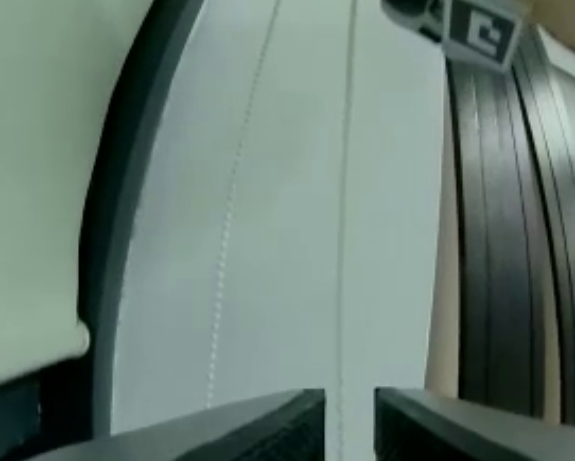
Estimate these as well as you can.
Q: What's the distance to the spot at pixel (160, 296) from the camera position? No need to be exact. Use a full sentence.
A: Judging by eye, the spot at pixel (160, 296) is 24cm from the camera.
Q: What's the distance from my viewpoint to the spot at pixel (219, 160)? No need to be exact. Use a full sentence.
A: In this image, the depth of the spot at pixel (219, 160) is roughly 25cm.
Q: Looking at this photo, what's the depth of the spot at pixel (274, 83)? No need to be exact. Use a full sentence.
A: From the lens, the spot at pixel (274, 83) is about 27cm away.
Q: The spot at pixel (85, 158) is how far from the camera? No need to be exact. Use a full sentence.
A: Measured from the camera, the spot at pixel (85, 158) is 20cm away.
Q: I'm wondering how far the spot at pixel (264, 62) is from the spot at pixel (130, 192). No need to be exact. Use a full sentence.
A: Measured point to point, the spot at pixel (130, 192) and the spot at pixel (264, 62) are 16cm apart.
